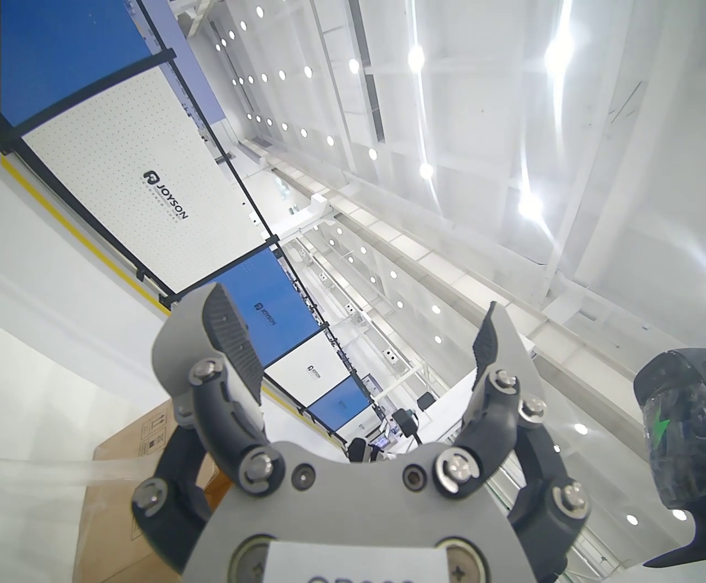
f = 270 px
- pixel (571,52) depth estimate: 5129 millimeters.
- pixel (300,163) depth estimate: 14310 millimeters.
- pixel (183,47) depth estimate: 7560 millimeters.
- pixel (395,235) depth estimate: 11739 millimeters.
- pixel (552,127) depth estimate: 6459 millimeters.
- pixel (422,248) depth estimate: 11161 millimeters.
